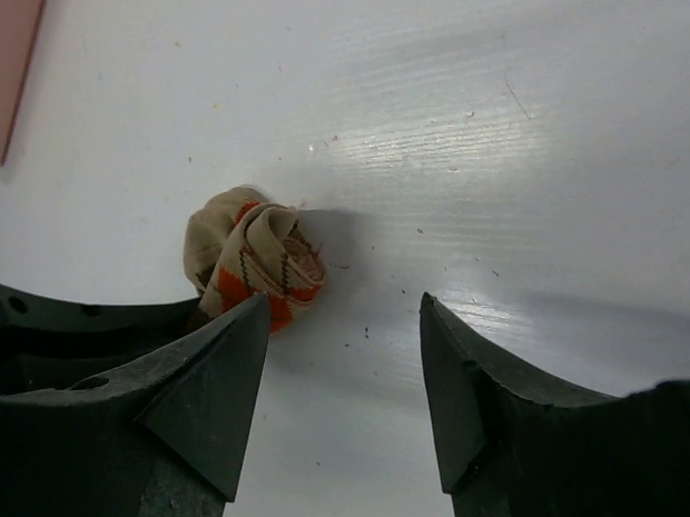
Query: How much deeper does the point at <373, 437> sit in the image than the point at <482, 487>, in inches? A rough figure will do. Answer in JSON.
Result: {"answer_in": 6}
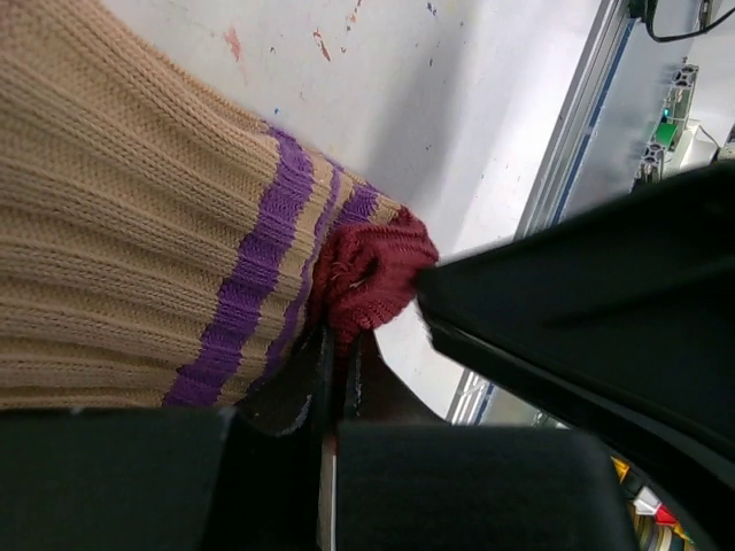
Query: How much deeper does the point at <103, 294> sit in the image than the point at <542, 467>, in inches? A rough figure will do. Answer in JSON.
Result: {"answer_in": 2}
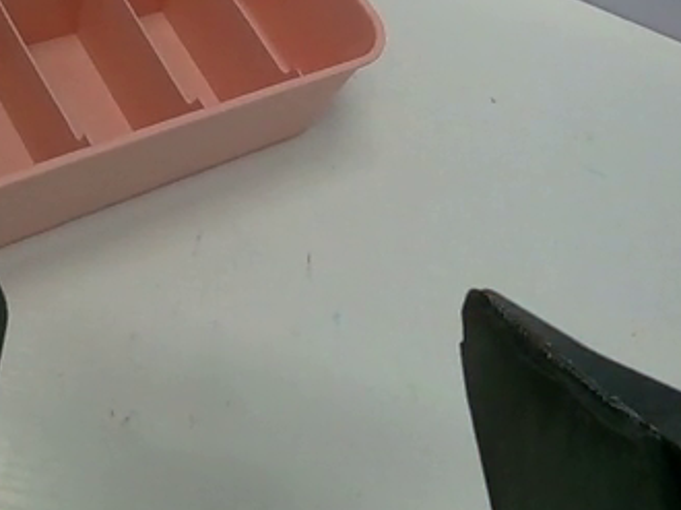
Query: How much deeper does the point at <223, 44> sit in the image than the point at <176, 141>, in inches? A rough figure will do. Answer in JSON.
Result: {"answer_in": 3}
